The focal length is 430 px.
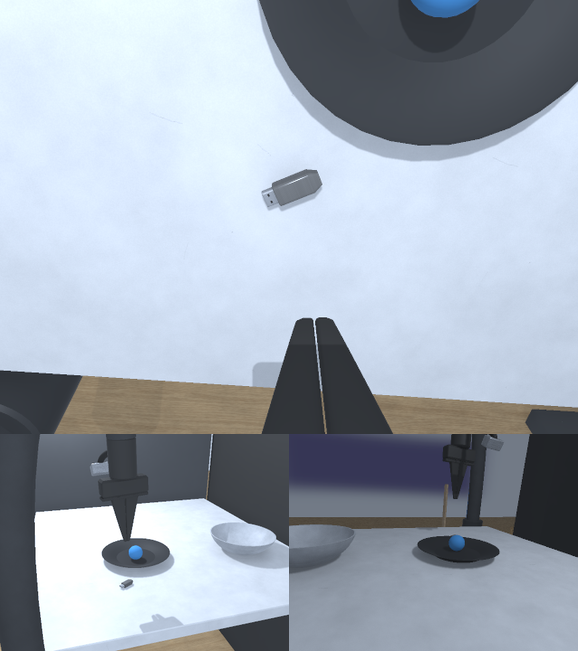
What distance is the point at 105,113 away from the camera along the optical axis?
245 millimetres

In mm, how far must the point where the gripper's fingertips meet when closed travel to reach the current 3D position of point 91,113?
176

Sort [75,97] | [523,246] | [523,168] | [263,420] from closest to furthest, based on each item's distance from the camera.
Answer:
[75,97] → [523,168] → [523,246] → [263,420]

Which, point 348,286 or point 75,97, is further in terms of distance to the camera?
point 348,286

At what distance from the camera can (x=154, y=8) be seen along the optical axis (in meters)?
0.224

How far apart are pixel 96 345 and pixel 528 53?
0.334 meters

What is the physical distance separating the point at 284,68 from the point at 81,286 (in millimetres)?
196

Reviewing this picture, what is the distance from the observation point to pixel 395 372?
1.121ft

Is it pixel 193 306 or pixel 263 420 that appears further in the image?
pixel 263 420

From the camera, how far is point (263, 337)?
320 millimetres

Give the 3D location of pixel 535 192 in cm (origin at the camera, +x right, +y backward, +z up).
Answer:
(16.0, -28.1, 1.6)

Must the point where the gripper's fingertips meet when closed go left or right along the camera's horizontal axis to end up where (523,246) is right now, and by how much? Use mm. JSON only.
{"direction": "right", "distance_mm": 152}

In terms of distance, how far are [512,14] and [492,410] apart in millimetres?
1365

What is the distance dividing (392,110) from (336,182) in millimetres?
56

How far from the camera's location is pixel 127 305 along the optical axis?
30.1 centimetres

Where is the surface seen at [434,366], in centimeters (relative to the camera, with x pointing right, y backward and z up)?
(11.5, -34.1, -11.8)

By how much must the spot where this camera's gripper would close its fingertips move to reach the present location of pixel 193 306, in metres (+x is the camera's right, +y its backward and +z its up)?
(-0.077, -0.142, -0.024)

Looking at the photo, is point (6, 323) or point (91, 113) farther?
point (6, 323)

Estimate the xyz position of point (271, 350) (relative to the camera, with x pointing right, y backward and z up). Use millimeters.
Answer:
(-13, -326, -101)

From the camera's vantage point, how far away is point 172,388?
3.915 feet

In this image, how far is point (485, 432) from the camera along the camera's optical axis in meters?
1.341

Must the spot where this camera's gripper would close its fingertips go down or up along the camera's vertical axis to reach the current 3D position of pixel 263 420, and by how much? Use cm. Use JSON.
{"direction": "down", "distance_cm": 55.6}

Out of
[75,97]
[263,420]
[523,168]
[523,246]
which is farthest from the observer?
[263,420]

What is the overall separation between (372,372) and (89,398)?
3.661ft

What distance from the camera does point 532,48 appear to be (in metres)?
0.233

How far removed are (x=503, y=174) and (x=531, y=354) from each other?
16.0 centimetres

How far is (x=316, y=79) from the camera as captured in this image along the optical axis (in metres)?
0.225
